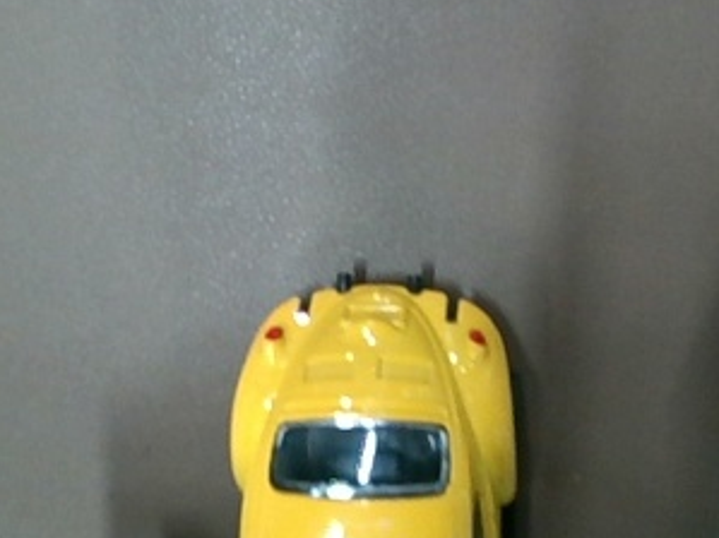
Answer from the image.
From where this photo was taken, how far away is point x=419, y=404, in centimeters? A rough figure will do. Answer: 13 centimeters
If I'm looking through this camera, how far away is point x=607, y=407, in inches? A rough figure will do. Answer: 6 inches
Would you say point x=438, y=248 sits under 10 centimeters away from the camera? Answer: No
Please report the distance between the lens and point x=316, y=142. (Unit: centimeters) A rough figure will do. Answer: 16 centimeters
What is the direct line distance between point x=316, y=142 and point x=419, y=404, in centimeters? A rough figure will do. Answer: 5 centimeters
